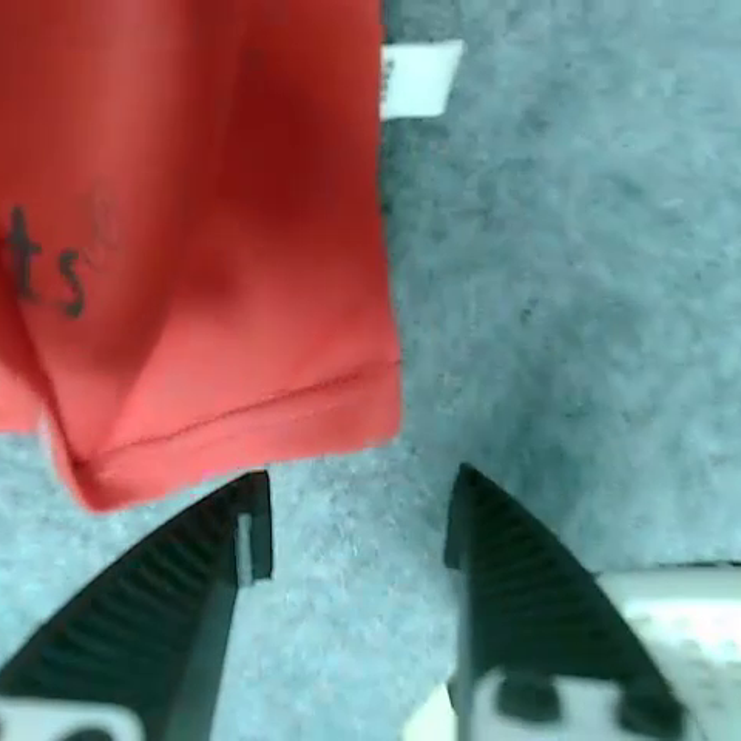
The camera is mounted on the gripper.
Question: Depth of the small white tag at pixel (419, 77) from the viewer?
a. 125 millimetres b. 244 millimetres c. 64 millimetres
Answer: a.

